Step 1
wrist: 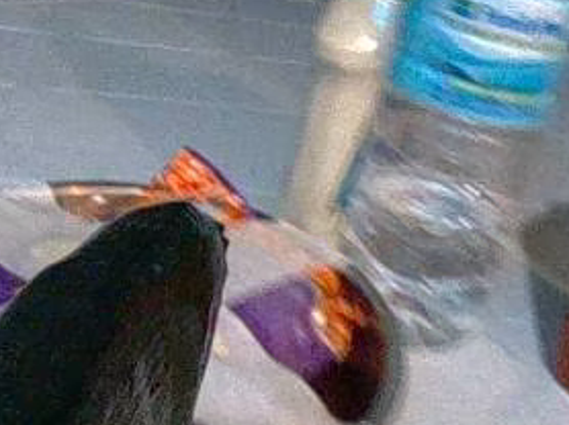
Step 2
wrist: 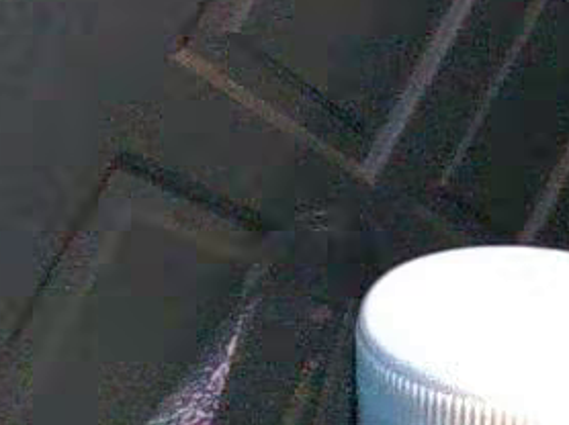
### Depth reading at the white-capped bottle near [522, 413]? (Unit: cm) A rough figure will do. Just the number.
6

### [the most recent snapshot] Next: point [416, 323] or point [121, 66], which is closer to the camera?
point [416, 323]

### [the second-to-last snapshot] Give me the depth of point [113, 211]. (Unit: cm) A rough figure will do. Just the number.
28

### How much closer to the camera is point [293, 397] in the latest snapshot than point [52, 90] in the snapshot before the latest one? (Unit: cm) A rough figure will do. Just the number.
41

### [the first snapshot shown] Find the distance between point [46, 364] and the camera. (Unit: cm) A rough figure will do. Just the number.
7

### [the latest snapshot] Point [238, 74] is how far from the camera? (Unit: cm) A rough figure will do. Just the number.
62

